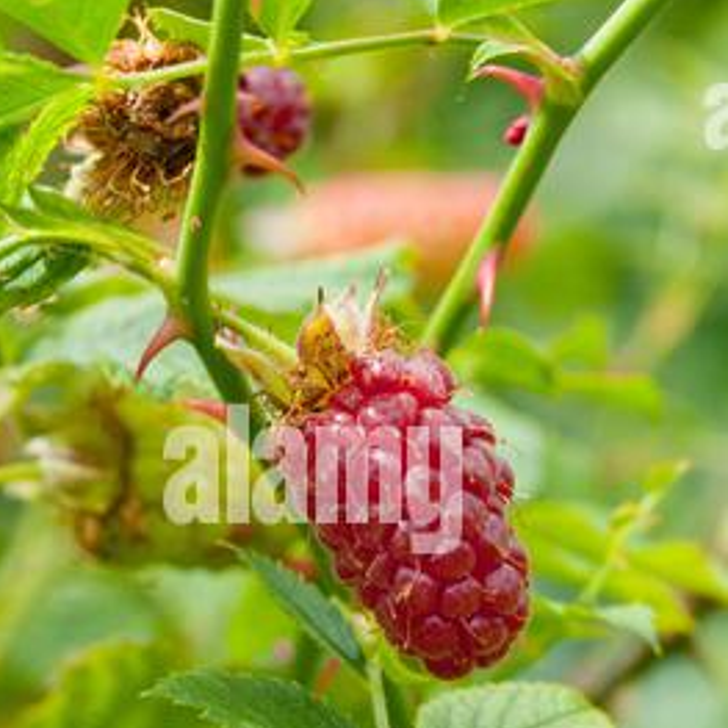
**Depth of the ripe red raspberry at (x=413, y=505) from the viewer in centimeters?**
26.9

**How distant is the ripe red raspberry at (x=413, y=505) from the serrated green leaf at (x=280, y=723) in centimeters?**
2.1

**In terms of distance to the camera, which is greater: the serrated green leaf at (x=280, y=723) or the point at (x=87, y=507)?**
point at (x=87, y=507)

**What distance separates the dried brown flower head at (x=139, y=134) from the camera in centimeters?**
28.5

